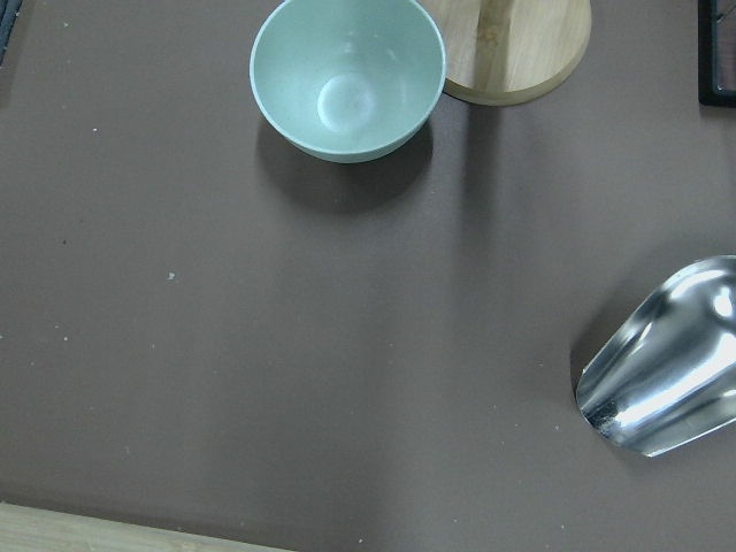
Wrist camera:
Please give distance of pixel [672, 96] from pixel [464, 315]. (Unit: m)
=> 0.237 m
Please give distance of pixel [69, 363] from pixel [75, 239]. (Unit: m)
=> 0.094 m
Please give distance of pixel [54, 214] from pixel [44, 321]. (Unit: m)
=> 0.083 m
